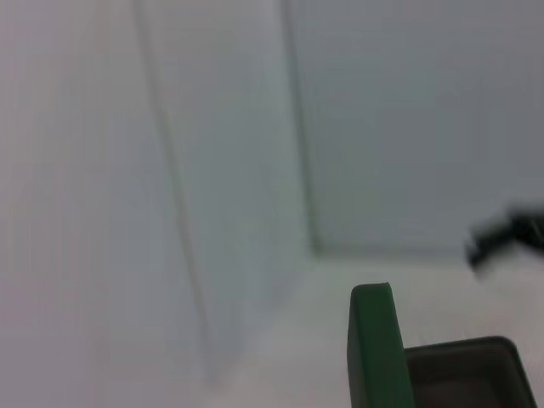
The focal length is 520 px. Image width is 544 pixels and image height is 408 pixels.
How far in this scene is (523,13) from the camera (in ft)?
1.903

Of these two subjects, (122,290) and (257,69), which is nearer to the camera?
(122,290)

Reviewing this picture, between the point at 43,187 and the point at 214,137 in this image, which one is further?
the point at 214,137

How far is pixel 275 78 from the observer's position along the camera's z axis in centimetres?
66.8

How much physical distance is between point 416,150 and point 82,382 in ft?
1.588

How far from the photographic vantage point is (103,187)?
408 mm

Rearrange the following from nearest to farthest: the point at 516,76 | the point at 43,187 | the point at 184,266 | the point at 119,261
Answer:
the point at 43,187 → the point at 119,261 → the point at 184,266 → the point at 516,76

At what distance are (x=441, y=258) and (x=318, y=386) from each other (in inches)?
12.31

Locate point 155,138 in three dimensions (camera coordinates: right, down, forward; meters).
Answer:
(-0.100, -0.061, 0.467)

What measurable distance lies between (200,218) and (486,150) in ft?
1.207

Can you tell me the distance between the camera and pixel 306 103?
704mm

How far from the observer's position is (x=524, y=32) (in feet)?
1.923

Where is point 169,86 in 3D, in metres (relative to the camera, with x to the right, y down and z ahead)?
(-0.090, -0.112, 0.481)

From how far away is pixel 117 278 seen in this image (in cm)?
42.9

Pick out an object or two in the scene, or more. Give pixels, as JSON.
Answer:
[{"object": "case", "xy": [374, 348]}]

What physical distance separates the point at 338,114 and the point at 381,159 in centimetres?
8.3

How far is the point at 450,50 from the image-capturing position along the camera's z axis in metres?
0.618

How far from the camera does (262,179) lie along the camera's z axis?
650 millimetres
